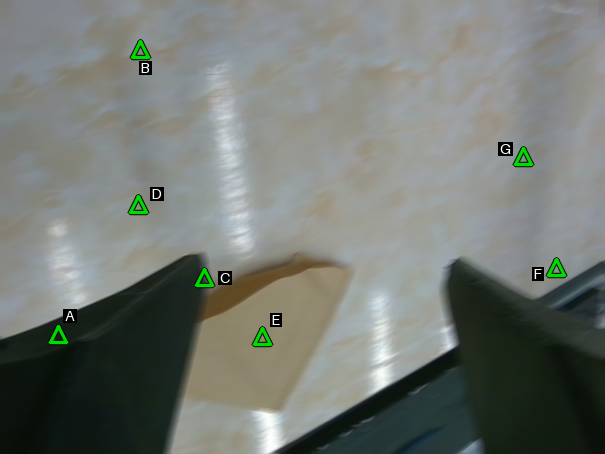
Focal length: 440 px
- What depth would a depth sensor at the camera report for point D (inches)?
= 8.8
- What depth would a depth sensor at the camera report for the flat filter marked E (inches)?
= 10.9
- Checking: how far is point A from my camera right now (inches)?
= 3.3
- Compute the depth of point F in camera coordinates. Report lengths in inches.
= 19.0
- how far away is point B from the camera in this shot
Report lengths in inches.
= 8.0
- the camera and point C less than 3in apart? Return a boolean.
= false
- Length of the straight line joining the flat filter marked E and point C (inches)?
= 5.2
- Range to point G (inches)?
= 15.4
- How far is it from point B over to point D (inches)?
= 2.9
